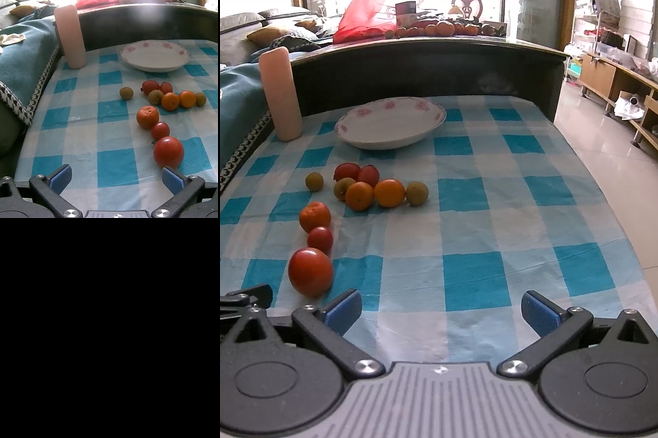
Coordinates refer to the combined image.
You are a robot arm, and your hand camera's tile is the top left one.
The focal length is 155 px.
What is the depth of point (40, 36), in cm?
33.1
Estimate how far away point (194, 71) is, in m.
0.332
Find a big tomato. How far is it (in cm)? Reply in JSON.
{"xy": [169, 155], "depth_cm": 18.1}
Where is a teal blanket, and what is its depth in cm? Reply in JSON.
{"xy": [21, 61], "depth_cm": 25.6}
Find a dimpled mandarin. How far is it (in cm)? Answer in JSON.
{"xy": [147, 117], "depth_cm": 22.9}
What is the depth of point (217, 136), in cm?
21.7
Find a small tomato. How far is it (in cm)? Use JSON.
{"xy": [159, 130], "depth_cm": 21.6}
